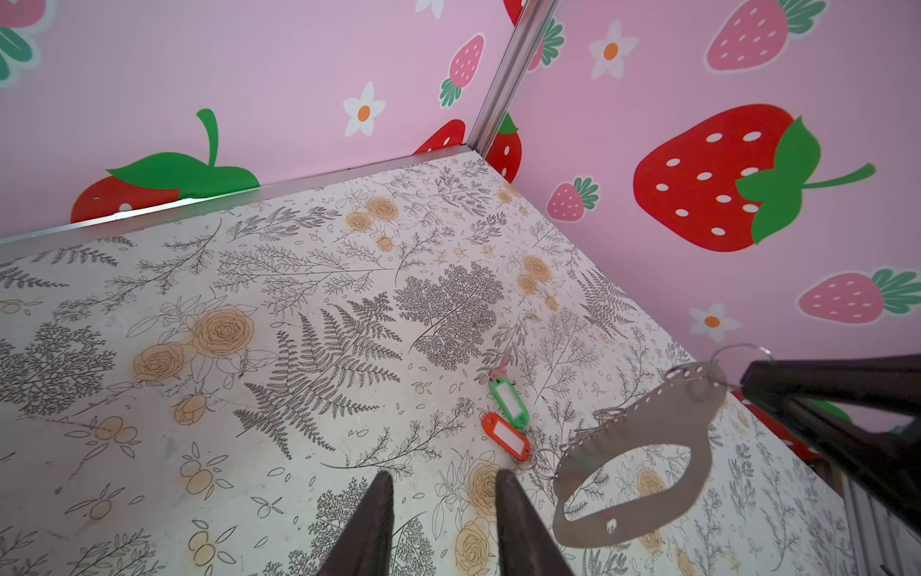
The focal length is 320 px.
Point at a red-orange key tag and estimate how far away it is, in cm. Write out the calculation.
Location: (507, 442)
Edges: (484, 416), (530, 457)
Size in pixels = √((530 − 484)² + (457 − 416)²) = 62 px
True size ≈ 5.2 cm
Distance from the camera = focal length × true size ÷ size in pixels = 320 × 5.2 ÷ 62 = 26.8 cm
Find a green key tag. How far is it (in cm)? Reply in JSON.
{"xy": [509, 402], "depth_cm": 30.6}
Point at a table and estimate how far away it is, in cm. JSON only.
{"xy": [239, 279], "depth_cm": 27.6}
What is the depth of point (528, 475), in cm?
27.8
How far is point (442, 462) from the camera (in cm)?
25.7
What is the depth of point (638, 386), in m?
0.39
